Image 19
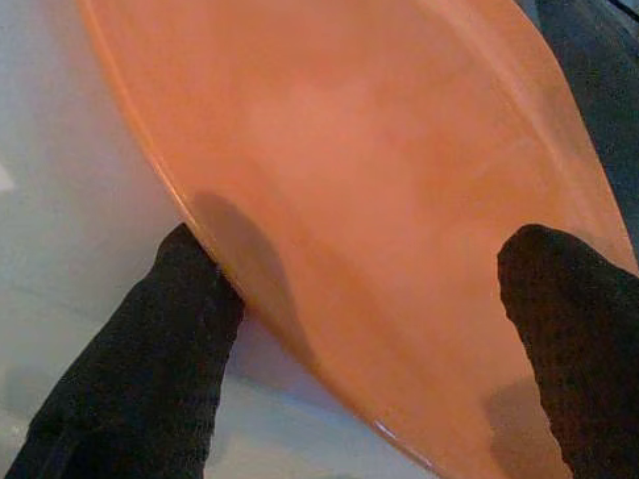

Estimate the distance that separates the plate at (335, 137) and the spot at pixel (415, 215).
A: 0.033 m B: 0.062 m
A
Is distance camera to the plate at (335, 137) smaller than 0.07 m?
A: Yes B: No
B
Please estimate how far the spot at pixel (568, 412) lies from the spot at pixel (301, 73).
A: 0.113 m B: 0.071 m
A
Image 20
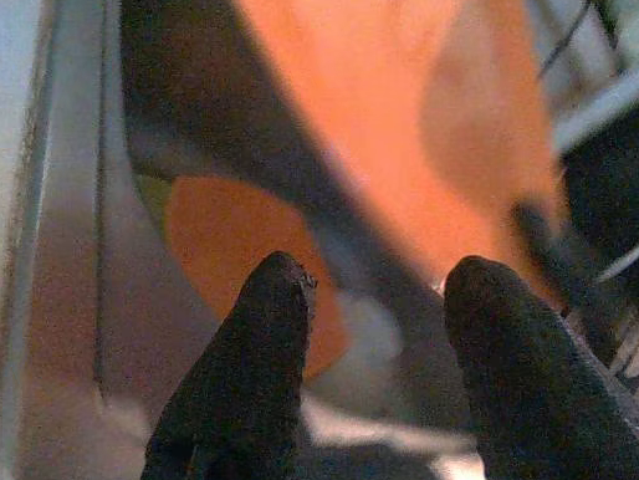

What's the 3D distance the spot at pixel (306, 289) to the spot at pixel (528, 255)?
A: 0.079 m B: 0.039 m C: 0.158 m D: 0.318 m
C
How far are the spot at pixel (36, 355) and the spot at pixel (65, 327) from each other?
0.011 m
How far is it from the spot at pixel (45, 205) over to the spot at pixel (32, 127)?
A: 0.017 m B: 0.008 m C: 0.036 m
C
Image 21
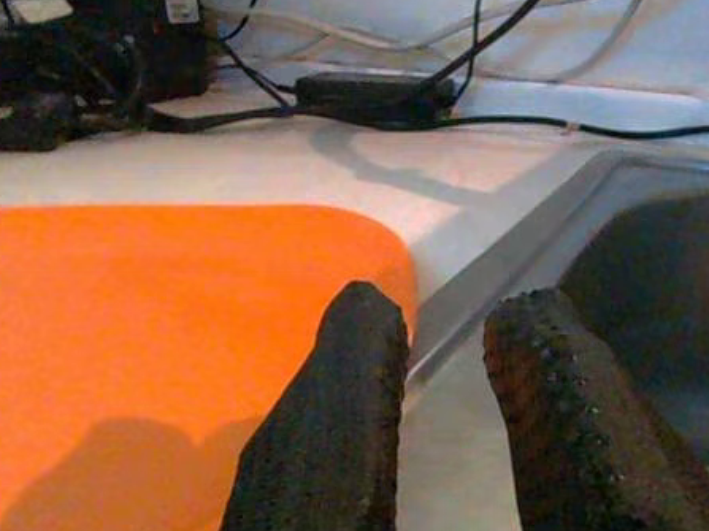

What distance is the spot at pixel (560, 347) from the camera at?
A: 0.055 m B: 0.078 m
B
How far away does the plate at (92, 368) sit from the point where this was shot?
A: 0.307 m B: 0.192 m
B
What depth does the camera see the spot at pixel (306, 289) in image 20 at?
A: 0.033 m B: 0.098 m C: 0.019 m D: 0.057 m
B
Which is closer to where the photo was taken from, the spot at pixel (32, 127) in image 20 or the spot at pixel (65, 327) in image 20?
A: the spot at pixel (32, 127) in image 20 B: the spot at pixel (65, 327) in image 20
B
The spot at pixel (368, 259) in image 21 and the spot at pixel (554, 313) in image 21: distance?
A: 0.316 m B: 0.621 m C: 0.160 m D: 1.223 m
C
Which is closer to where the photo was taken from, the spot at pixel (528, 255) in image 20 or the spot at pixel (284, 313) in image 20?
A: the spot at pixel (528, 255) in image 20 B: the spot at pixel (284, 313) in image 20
B
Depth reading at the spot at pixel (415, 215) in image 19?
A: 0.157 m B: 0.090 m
A
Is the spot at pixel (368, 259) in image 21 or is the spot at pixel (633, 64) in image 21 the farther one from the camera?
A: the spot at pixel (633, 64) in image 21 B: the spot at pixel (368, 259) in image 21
A
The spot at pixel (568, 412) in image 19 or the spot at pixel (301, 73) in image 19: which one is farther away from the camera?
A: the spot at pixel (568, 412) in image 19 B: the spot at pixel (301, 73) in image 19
B
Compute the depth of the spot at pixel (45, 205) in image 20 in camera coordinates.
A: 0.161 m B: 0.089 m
A
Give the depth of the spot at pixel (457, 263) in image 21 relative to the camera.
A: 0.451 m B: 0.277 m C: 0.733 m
B
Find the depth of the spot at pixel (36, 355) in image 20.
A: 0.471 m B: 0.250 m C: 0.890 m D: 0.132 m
D
